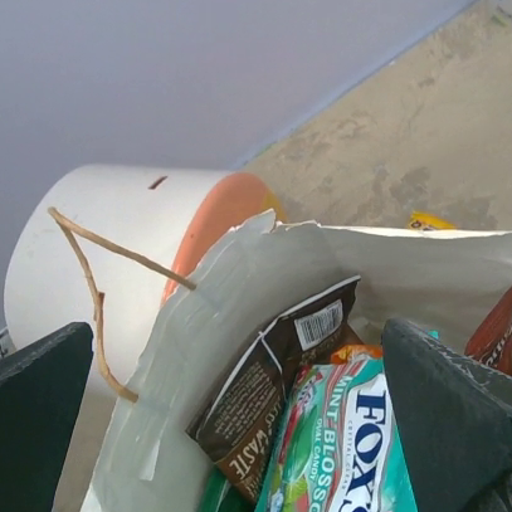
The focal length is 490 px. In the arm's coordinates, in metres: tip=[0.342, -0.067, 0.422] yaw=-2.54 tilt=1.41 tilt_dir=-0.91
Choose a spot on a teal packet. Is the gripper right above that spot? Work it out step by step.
Teal packet: at (336, 489)
Where the gripper would land: (336, 443)
Error right in the image: about -0.003 m
Error up in the image: about -0.025 m
Image right, in the arm's axes = (cos(yaw), sin(yaw)) = (cos(-2.54), sin(-2.54)) = (-0.824, -0.566)
Image up, in the arm's axes = (-sin(yaw), cos(yaw)) = (0.566, -0.824)
Move = error right * image right + error up * image up = -0.003 * (-0.824, -0.566) + (-0.025) * (0.566, -0.824) = (-0.012, 0.022) m
New position = tip + move = (0.342, -0.067) + (-0.012, 0.022) = (0.330, -0.045) m
Length of the move = sqrt((-0.012)^2 + 0.022^2) = 0.025 m
Lined up (within 0.02 m)? 0.025 >= 0.02, so no
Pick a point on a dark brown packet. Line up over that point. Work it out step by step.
Dark brown packet: at (233, 427)
Where the gripper would land: (336, 443)
Error right in the image: about -0.072 m
Error up in the image: about 0.018 m
Image right, in the arm's axes = (cos(yaw), sin(yaw)) = (cos(-2.54), sin(-2.54)) = (-0.824, -0.566)
Image up, in the arm's axes = (-sin(yaw), cos(yaw)) = (0.566, -0.824)
Move = error right * image right + error up * image up = -0.072 * (-0.824, -0.566) + 0.018 * (0.566, -0.824) = (0.070, 0.026) m
New position = tip + move = (0.342, -0.067) + (0.070, 0.026) = (0.412, -0.041) m
Length of the move = sqrt(0.070^2 + 0.026^2) = 0.075 m
Lined up to begin with (within 0.02 m)? 0.075 >= 0.02, so no
